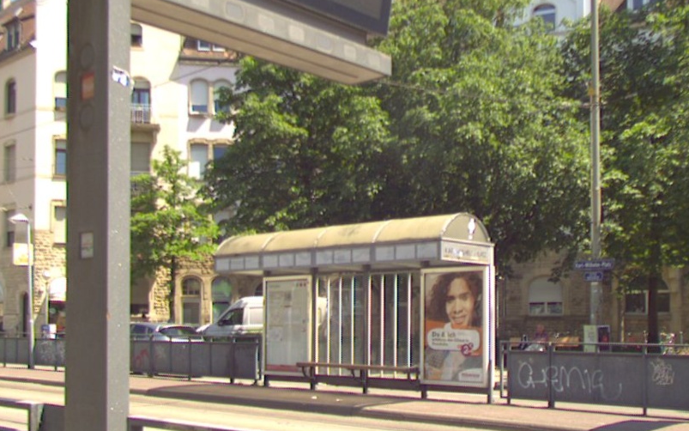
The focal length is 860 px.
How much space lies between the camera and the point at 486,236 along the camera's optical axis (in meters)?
13.4

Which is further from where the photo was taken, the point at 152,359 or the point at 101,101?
the point at 152,359

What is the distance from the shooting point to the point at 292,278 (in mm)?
16199

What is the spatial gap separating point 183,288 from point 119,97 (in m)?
43.2

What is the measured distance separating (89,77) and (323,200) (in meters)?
27.0

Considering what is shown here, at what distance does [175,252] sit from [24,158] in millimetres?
10646

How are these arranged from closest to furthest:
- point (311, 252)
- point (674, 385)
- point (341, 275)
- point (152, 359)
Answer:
1. point (674, 385)
2. point (311, 252)
3. point (341, 275)
4. point (152, 359)

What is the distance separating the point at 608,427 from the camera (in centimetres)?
1016

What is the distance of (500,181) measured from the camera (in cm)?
2317

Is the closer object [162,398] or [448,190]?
[162,398]

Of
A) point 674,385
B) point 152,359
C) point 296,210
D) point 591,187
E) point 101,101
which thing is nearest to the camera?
point 101,101

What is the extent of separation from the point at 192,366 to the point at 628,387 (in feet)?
32.0

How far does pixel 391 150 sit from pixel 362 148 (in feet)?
3.19

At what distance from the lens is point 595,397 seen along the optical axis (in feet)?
39.6

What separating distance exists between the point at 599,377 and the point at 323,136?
20602 millimetres

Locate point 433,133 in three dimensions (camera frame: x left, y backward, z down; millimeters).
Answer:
(-2610, -25311, -2297)

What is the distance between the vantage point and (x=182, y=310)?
149ft

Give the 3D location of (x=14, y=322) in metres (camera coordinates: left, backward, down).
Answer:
(17.29, -44.47, 5.46)

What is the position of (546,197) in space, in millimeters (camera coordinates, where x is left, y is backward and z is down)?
(-5582, -23788, -472)

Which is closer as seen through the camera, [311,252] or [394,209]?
[311,252]

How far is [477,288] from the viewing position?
13458 mm

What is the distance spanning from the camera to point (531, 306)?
44946mm

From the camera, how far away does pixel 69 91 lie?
11.0ft
